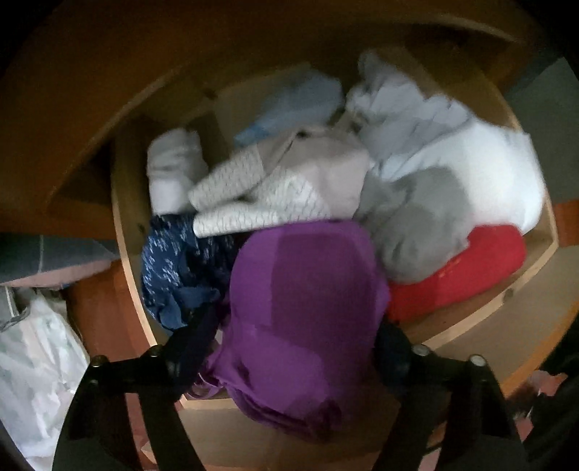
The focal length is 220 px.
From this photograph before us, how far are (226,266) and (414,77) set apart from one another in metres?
0.274

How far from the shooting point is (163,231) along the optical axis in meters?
0.129

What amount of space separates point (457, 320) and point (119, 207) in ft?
0.877

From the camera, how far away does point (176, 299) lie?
0.446 feet

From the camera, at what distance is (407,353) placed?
6.8cm

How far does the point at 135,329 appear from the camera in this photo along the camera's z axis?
1.682 ft

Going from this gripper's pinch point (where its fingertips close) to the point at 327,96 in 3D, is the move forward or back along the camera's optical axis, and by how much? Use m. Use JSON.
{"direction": "forward", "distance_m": 0.028}

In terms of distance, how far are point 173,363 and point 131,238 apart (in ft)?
0.453

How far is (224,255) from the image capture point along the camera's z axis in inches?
5.55

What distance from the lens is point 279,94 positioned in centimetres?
15.1

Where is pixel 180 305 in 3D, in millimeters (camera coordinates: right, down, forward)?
(-74, 40, 136)

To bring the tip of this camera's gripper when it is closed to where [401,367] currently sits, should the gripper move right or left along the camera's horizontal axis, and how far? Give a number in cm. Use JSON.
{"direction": "right", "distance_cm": 4.0}

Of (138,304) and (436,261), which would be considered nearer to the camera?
(436,261)

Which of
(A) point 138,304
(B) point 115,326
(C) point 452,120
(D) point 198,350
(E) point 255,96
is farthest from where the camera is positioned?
(B) point 115,326

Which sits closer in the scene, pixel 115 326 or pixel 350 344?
pixel 350 344

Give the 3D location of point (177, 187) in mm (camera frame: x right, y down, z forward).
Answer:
(-87, -47, 155)

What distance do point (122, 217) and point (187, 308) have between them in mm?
99

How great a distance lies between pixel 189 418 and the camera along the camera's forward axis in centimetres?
11.0

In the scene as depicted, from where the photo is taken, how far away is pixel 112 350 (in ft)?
1.750

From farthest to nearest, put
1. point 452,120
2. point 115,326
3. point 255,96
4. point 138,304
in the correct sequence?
point 115,326, point 255,96, point 138,304, point 452,120

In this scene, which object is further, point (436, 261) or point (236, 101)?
point (236, 101)

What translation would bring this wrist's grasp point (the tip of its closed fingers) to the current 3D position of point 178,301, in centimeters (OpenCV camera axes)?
(-7.5, 0.3, 0.6)

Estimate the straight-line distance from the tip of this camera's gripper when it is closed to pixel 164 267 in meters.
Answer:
0.085

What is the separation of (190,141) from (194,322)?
165 mm

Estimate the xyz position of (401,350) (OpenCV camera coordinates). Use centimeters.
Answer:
(4.3, 3.9, 7.1)

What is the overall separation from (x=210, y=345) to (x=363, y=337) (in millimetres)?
70

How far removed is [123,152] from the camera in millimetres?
162
